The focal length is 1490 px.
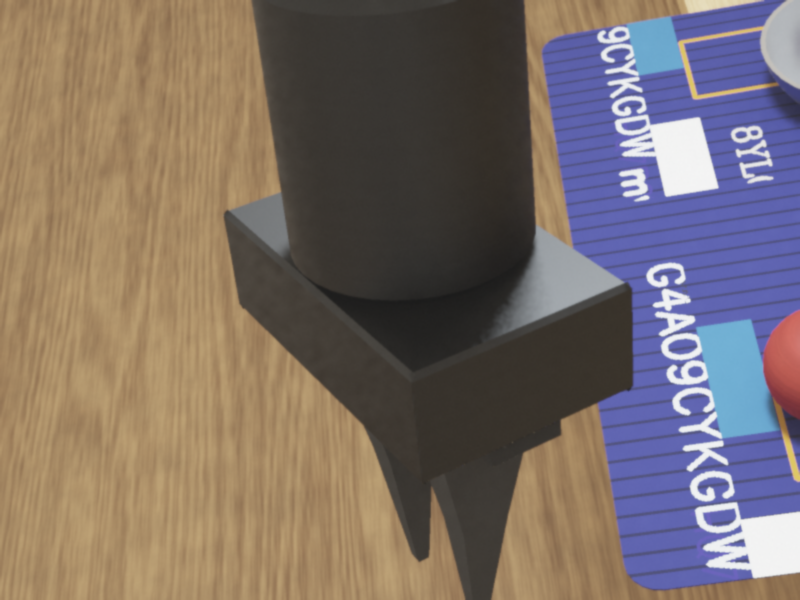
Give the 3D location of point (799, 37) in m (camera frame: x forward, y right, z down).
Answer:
(0.960, 0.258, -0.170)

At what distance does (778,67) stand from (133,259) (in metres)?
1.322

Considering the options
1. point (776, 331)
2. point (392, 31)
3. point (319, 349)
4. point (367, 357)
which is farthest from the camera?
point (776, 331)

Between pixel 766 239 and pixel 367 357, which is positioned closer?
pixel 367 357

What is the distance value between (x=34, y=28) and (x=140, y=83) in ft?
0.959

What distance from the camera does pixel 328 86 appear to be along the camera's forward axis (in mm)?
311

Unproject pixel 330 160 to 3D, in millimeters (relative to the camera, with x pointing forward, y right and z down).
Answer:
(322, -15, -30)

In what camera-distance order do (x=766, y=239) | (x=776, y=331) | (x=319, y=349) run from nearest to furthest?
(x=319, y=349) < (x=776, y=331) < (x=766, y=239)

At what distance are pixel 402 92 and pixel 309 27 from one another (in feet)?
0.076

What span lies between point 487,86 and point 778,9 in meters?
0.684

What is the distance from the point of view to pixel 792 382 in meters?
0.749

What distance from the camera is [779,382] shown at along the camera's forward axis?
2.480ft

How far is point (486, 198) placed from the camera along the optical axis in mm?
329

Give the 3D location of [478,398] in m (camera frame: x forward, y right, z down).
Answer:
(0.329, 0.017, 0.022)

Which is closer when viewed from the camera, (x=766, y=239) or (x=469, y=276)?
(x=469, y=276)

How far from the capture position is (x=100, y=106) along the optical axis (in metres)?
2.364

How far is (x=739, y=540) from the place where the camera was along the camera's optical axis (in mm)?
742

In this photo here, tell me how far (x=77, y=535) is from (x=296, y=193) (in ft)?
5.028

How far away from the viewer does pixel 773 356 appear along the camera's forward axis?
759 millimetres

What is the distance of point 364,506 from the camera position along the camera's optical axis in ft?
5.711

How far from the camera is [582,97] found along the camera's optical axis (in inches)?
39.01

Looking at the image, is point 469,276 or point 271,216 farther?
point 271,216

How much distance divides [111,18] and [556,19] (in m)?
0.769
